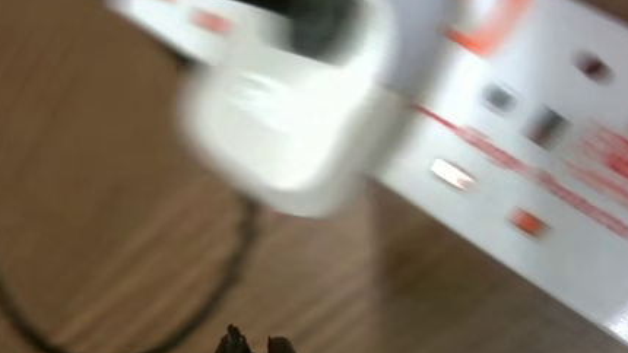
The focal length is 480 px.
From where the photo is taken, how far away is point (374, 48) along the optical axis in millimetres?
100

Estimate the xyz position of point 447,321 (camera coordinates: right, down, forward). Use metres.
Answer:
(0.045, 0.049, 0.164)

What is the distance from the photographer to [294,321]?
7.12 inches

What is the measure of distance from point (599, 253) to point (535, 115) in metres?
0.038

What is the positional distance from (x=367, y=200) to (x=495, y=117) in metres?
0.054

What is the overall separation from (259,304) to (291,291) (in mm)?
15

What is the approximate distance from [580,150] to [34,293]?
0.233 m

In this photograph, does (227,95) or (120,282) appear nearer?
(227,95)

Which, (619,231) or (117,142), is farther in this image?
(117,142)

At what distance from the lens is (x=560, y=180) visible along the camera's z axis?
0.409 ft

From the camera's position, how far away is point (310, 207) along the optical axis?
0.115 metres

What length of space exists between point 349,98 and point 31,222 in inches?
7.22

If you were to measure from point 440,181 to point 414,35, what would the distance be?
0.149ft

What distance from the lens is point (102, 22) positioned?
186 mm

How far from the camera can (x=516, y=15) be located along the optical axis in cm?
12.4

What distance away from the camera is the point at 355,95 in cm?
10.3

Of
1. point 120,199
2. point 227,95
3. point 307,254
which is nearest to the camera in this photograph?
point 227,95

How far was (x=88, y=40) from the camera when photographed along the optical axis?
0.621 ft

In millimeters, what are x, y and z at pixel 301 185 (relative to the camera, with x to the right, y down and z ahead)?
(-3, 2, 110)

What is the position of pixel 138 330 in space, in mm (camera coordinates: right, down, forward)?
(-79, 69, 203)

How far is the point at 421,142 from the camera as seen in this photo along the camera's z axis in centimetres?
13.2

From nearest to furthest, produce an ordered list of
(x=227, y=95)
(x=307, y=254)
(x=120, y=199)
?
(x=227, y=95), (x=307, y=254), (x=120, y=199)

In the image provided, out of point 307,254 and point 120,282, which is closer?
point 307,254
